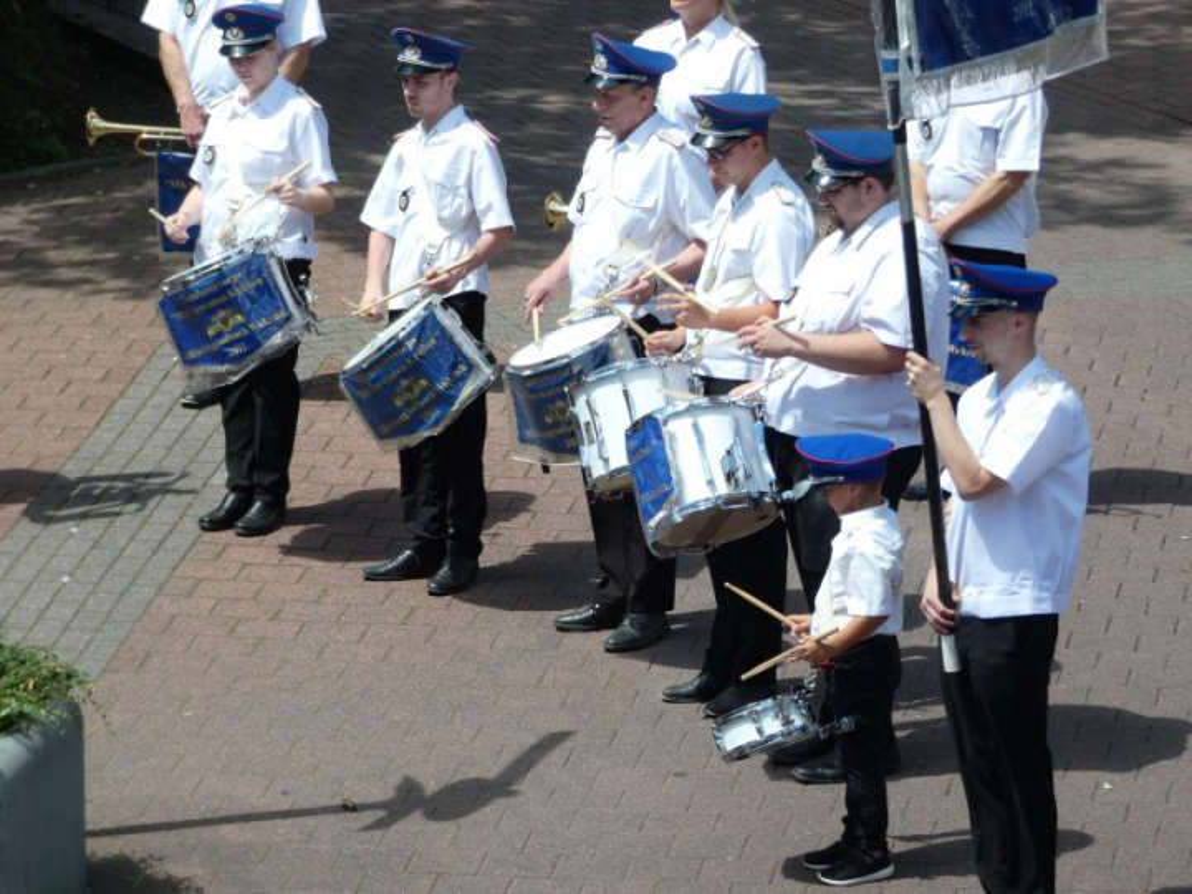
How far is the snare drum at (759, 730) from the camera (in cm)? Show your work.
Edges: (714, 743), (811, 712)
Real size ≈ 27.9 cm
Size in pixels = sqrt((811 - 714)^2 + (743 - 712)^2) = 102 px
Focal length ≈ 3990 px
Depth = focal length * real size / size in pixels = 3990 * 27.9 / 102 = 1091.4 cm
